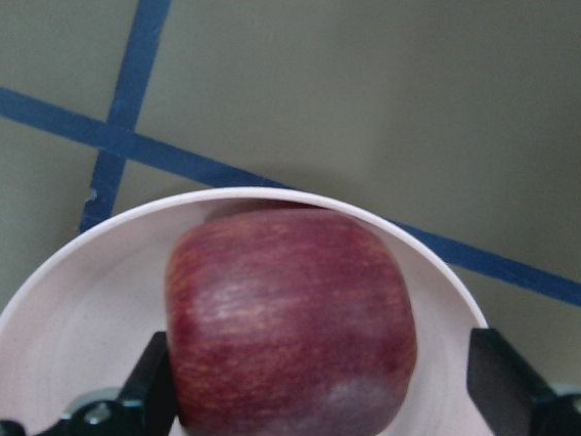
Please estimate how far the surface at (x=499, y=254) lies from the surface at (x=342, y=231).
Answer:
97 mm
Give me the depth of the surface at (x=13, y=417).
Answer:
178 mm
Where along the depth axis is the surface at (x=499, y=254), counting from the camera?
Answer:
202 mm
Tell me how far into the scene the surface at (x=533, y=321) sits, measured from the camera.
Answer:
214 mm
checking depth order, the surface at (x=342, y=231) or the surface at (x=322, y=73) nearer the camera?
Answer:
the surface at (x=342, y=231)
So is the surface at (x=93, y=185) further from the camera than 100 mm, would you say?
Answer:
yep
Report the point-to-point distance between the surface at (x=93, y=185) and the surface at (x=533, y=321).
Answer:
195 mm
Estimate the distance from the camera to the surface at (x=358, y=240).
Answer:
140 mm
